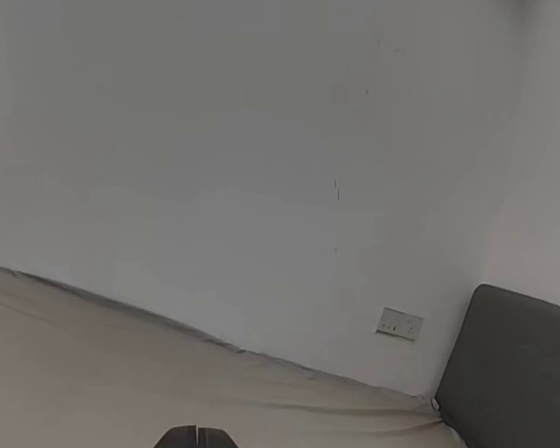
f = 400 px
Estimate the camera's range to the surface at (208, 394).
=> 37 inches
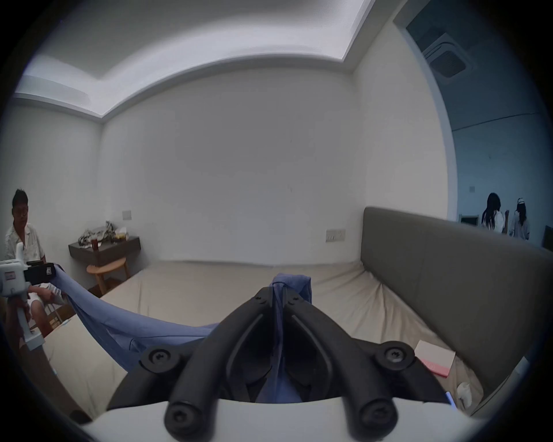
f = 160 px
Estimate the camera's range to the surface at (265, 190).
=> 52 inches
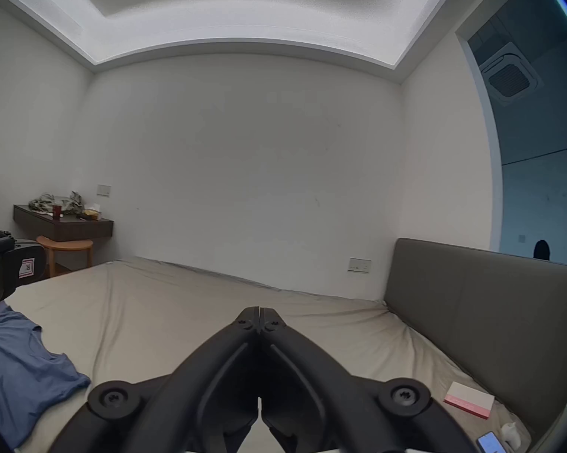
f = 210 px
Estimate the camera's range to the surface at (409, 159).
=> 57 inches
